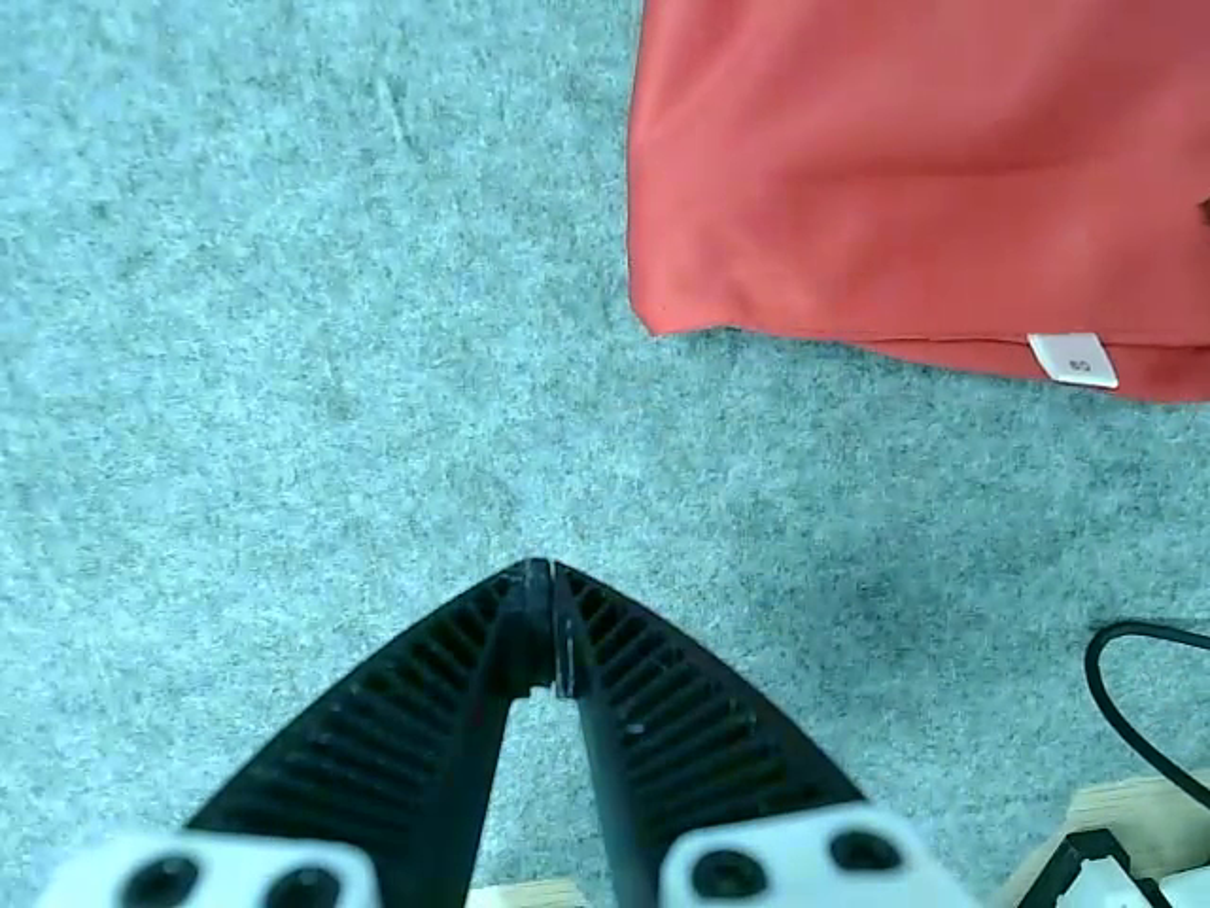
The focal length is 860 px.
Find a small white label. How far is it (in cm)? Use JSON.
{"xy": [1074, 358], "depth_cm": 21.3}
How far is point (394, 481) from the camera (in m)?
0.237
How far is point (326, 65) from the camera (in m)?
0.202
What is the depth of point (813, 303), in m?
0.208
